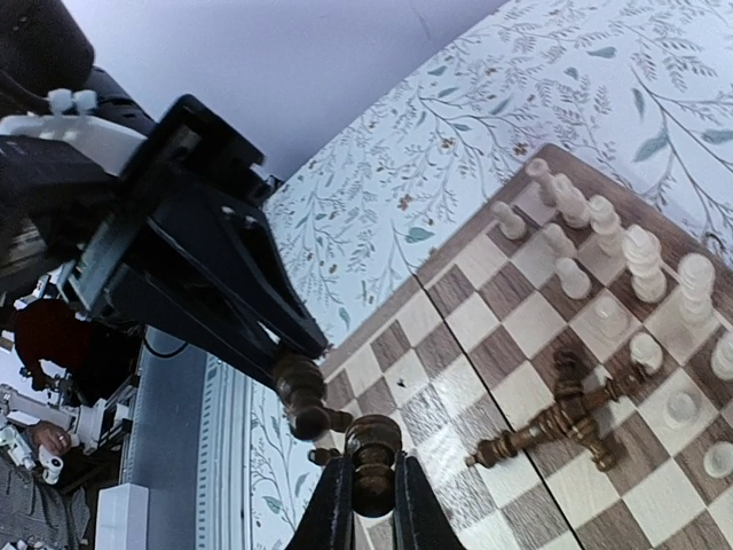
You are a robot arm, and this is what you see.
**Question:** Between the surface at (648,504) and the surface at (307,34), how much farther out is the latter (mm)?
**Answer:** ~379 mm

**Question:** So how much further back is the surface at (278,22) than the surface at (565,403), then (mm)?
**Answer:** ~318 mm

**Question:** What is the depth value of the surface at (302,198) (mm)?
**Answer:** ~549 mm

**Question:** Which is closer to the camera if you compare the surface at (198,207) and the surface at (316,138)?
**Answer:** The surface at (198,207)

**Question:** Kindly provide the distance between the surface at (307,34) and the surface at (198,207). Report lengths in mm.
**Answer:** ~500 mm

